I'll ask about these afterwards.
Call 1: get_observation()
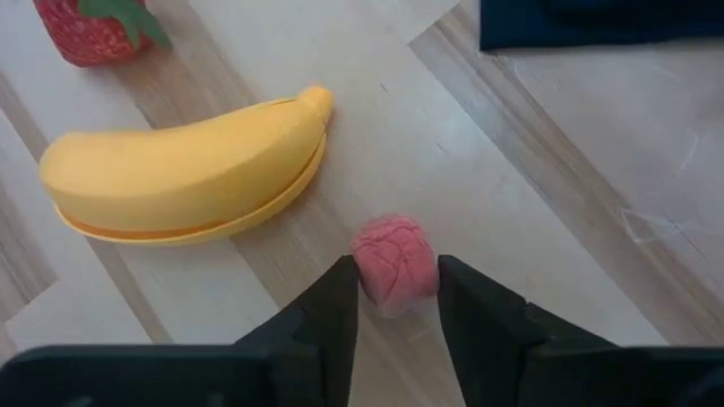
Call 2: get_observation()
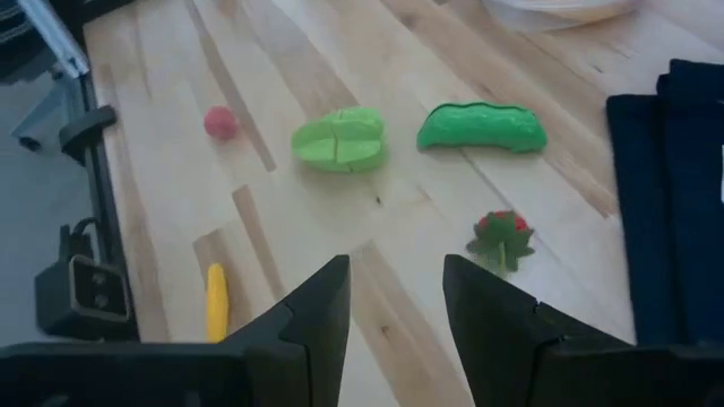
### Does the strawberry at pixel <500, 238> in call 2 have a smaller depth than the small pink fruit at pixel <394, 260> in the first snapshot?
no

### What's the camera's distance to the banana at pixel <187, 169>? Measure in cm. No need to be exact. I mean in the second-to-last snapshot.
10 cm

